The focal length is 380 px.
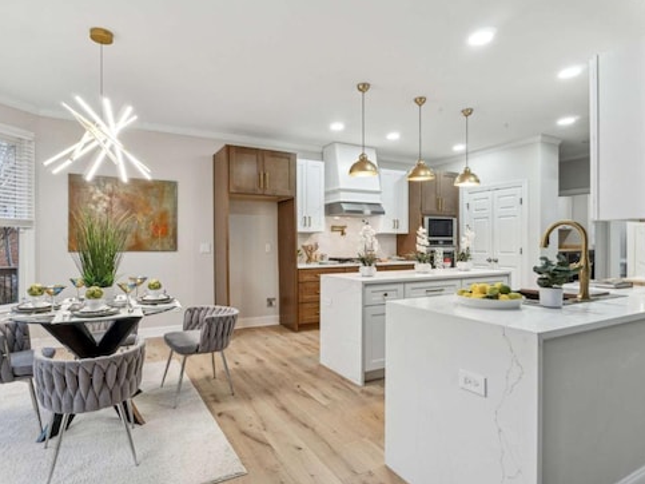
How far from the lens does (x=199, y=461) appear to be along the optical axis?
6.74ft

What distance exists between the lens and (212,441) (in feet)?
7.43

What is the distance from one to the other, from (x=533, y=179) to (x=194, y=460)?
5.77 meters

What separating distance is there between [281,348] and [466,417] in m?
3.08

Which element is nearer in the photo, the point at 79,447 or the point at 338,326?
the point at 79,447

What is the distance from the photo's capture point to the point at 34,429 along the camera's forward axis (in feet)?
7.77

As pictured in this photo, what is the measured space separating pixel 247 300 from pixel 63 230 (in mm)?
2482

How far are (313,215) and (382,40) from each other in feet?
10.2

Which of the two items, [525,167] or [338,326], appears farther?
[525,167]

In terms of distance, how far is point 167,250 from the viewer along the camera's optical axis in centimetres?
489

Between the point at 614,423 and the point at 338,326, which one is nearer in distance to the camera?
the point at 614,423

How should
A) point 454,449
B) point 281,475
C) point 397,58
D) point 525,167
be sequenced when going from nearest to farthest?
1. point 454,449
2. point 281,475
3. point 397,58
4. point 525,167

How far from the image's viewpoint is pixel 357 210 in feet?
19.0

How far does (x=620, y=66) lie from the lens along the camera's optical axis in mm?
2443

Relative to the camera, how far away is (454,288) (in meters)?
3.81

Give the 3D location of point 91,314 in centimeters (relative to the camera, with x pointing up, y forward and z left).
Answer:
(-45, 225, 142)

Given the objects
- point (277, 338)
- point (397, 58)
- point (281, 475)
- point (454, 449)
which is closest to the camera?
point (454, 449)

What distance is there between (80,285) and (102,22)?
1.82m

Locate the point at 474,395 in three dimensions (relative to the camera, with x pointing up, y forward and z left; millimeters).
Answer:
(-623, 1541, -616)

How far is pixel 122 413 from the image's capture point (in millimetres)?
2028

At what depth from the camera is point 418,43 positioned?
120 inches

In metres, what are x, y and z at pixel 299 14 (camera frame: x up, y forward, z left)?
(1.53, 2.62, 0.16)

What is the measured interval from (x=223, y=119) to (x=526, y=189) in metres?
4.52
